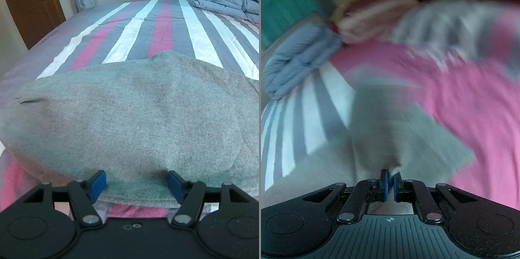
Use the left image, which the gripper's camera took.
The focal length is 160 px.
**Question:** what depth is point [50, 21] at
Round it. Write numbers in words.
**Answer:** One hundred forty-one centimetres.

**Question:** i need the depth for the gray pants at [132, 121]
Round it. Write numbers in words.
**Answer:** Nineteen centimetres.

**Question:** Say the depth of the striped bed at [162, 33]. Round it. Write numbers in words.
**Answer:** Thirty-eight centimetres.

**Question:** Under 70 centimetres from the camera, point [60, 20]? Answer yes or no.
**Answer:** No.

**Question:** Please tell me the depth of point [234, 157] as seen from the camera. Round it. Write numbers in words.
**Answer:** Fifteen centimetres.

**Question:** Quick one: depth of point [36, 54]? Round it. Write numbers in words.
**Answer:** Fifty-one centimetres.

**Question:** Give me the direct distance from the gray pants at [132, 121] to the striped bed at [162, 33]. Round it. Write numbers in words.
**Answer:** Thirty-four centimetres.

